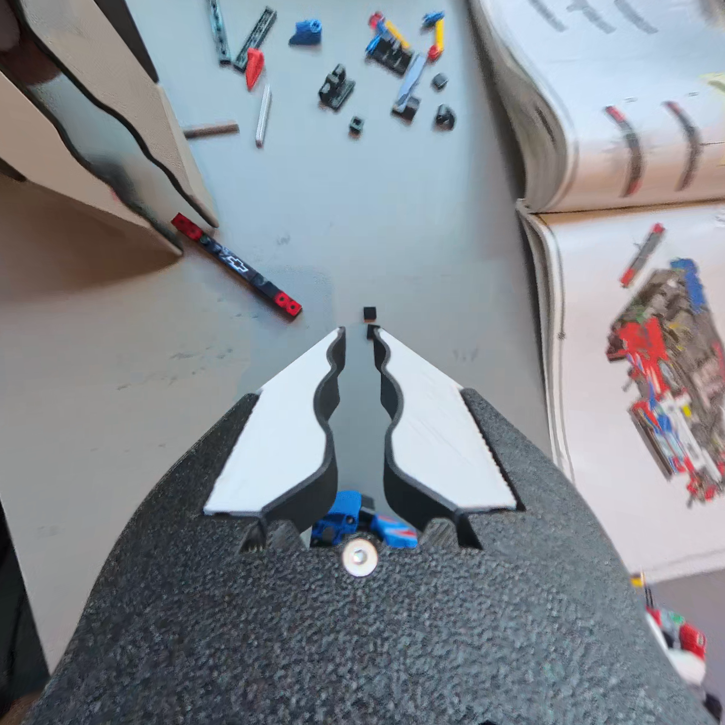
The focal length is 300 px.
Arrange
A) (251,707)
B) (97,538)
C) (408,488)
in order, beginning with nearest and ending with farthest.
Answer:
(251,707), (408,488), (97,538)

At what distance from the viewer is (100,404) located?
0.17 meters

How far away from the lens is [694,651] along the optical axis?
0.18m

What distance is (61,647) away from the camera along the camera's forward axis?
0.524ft

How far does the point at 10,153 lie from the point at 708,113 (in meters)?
0.35

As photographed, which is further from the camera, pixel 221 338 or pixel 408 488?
pixel 221 338

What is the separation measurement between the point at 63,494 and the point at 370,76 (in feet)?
1.05

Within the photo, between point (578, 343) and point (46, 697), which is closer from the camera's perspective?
point (46, 697)

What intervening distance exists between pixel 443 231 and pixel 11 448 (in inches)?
11.11

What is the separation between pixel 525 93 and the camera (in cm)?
18.6

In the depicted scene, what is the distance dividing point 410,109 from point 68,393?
27.2cm

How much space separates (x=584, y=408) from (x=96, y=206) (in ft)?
0.99

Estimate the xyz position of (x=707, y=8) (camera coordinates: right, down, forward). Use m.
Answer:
(0.284, -0.291, 0.251)

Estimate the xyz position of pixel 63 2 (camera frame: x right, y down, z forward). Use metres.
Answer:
(-0.107, -0.129, 0.109)

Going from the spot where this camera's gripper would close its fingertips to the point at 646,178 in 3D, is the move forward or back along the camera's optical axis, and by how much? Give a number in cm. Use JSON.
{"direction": "forward", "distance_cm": 2.9}

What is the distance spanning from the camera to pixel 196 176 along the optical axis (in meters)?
0.16

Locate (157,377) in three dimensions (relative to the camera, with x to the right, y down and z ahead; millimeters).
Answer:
(-118, 9, 176)

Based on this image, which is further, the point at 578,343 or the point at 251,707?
the point at 578,343

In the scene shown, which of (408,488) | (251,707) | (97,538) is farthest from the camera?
(97,538)

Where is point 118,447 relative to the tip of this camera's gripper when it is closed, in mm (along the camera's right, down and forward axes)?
(-137, 62, 18)

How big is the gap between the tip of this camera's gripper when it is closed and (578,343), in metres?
0.15

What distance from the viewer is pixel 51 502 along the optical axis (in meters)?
0.16

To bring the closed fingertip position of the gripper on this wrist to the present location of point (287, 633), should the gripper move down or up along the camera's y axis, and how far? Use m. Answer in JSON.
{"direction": "down", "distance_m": 0.052}

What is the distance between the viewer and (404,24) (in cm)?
21.5

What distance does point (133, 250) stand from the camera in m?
0.18

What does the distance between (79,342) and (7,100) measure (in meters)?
0.11

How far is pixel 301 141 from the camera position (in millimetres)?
198
